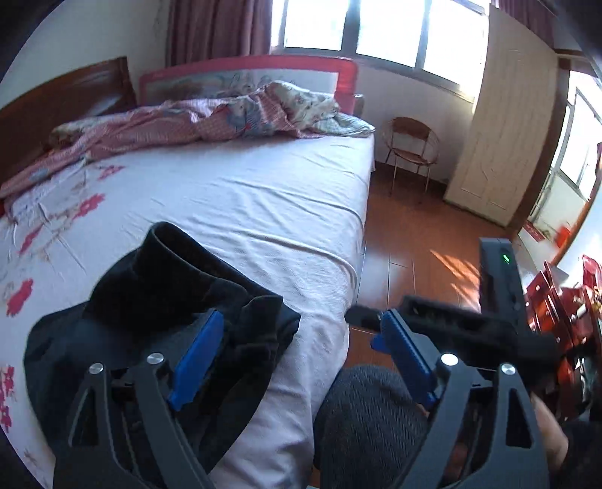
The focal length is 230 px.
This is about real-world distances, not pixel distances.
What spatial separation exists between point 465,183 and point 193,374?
1995 millimetres

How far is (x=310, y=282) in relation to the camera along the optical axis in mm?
311

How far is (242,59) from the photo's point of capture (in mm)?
1139

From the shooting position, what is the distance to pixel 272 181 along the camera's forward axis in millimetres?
514

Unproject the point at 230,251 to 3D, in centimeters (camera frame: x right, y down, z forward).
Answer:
(-10.3, -0.2, 33.3)

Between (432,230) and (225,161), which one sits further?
(432,230)

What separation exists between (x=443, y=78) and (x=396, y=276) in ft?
5.500

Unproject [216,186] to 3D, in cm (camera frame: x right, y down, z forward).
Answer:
(-18.8, -14.9, 47.9)

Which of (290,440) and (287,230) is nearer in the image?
(290,440)

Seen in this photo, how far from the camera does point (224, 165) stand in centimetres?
56.7

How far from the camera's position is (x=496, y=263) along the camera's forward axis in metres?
0.135

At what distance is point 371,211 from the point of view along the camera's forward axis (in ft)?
4.642

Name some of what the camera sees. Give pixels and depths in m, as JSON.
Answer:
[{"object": "pink-sheeted bed", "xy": [245, 196], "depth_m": 0.455}, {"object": "rumpled pink checked quilt", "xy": [181, 124], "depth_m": 0.717}, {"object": "reddish wooden floor", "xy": [414, 233], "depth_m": 1.310}]

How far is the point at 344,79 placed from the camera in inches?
42.60

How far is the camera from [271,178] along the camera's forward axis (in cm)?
52.7

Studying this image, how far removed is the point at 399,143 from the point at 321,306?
187.5 centimetres

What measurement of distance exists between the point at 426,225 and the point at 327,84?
112.3 cm

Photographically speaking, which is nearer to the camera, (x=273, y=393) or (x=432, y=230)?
(x=273, y=393)
